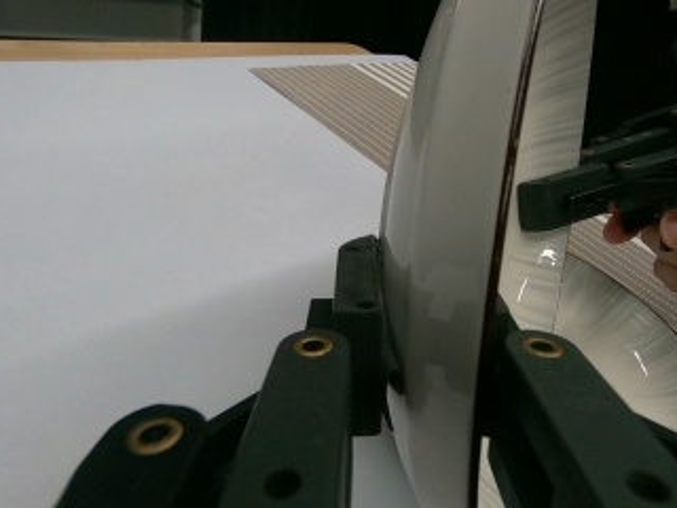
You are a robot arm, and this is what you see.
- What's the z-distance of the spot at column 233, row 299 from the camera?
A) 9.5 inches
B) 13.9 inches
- A
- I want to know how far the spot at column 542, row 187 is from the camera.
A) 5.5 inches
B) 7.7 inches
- B
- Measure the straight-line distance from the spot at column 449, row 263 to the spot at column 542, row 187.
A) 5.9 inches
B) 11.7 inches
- A
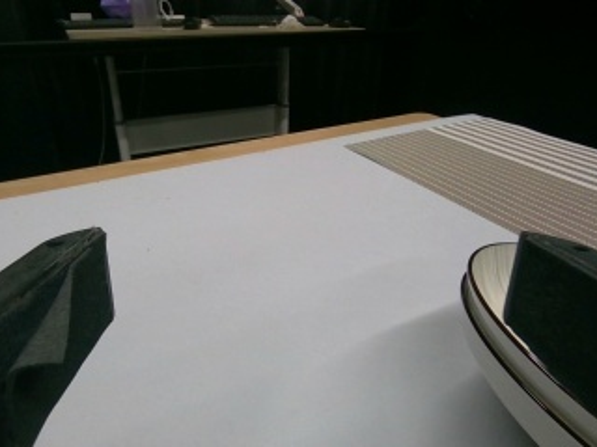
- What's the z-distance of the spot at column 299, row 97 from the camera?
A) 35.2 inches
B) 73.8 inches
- B
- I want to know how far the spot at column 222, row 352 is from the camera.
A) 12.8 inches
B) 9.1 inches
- B
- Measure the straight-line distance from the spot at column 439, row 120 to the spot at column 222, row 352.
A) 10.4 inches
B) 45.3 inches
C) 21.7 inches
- C
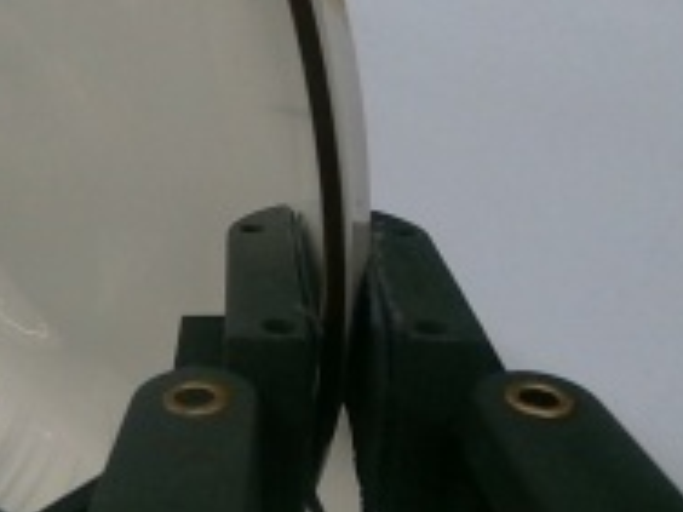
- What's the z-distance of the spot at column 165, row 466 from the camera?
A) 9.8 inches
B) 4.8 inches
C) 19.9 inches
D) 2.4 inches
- D
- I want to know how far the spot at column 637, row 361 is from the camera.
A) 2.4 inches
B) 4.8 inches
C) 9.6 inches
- C
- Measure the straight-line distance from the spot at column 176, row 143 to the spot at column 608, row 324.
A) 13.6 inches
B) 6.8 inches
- B
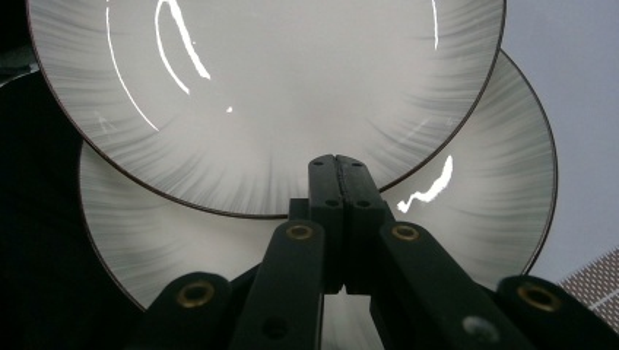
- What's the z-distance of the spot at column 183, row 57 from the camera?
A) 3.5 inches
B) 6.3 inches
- B
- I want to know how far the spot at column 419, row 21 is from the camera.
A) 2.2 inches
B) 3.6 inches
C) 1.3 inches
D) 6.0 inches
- D
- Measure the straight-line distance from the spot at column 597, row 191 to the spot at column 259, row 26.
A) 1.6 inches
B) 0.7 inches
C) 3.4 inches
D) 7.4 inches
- D
